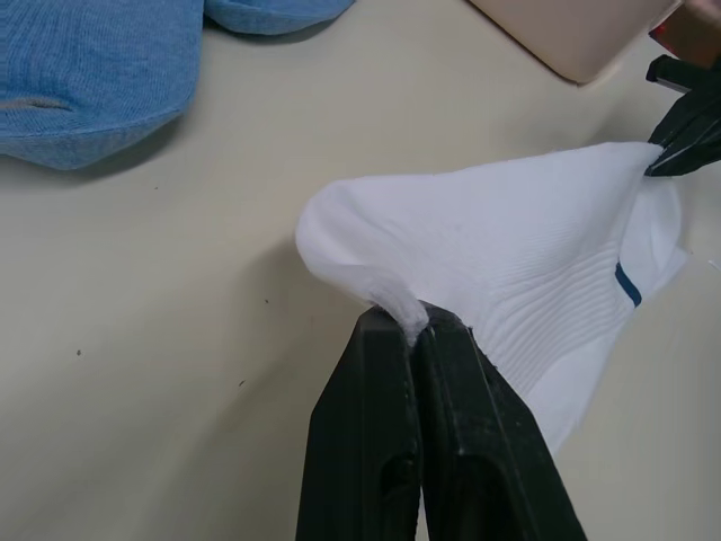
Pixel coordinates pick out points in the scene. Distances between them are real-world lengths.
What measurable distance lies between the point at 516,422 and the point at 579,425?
14.0 cm

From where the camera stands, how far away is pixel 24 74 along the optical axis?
0.162 metres

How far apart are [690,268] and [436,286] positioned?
24.5 centimetres

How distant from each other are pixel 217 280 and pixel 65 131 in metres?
0.069

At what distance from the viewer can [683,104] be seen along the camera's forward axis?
216mm

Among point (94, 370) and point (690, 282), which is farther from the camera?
point (690, 282)

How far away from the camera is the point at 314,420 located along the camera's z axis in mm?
64

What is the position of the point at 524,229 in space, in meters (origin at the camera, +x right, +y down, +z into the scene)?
(0.055, -0.014, 0.149)

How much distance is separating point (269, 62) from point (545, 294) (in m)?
0.184

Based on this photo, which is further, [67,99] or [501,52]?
[501,52]

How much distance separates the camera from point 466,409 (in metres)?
0.062

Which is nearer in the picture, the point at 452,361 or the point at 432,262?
the point at 452,361

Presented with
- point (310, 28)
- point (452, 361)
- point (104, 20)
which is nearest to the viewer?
point (452, 361)

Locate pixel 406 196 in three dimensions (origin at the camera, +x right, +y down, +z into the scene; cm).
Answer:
(1.3, -2.2, 13.1)

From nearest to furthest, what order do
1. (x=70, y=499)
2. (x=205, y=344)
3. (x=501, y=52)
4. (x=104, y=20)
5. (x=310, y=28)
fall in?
(x=70, y=499) → (x=205, y=344) → (x=104, y=20) → (x=310, y=28) → (x=501, y=52)

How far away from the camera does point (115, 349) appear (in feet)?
0.432

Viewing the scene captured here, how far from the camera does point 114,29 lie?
0.187m

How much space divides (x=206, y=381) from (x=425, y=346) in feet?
0.287

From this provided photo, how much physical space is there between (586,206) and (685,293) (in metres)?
0.150

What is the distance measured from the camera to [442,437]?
0.061 m

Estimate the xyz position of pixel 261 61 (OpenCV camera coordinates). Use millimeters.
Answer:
(-53, -112, 235)

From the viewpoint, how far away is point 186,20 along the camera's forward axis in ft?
0.668

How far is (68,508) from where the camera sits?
10.8 centimetres
